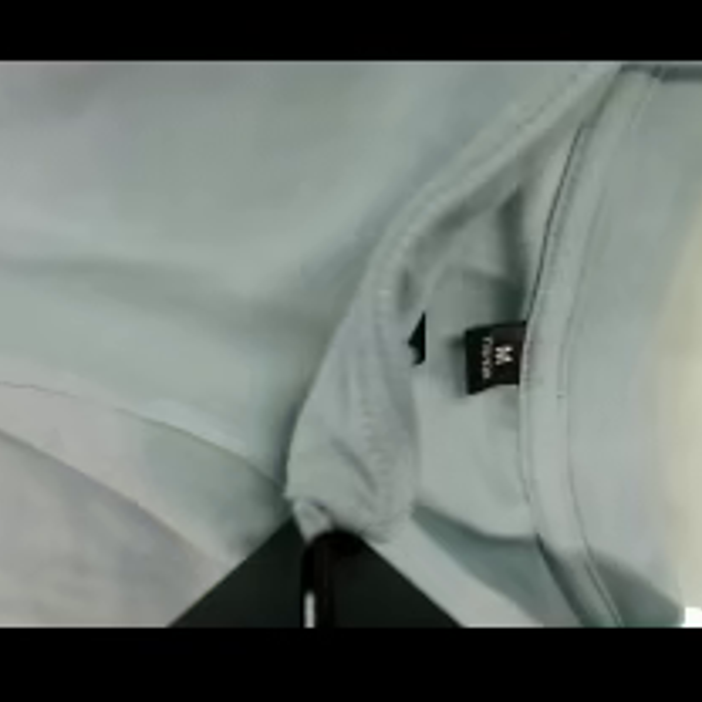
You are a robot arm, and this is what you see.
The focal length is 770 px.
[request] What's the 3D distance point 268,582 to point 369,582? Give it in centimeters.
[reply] 2.0cm.
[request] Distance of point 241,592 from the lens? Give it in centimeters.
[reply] 14.2cm.
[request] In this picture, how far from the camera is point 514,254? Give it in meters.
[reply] 0.198m.
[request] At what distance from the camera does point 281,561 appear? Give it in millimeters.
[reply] 158mm.
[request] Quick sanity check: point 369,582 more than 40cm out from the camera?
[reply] No.
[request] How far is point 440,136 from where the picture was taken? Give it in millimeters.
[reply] 189mm.
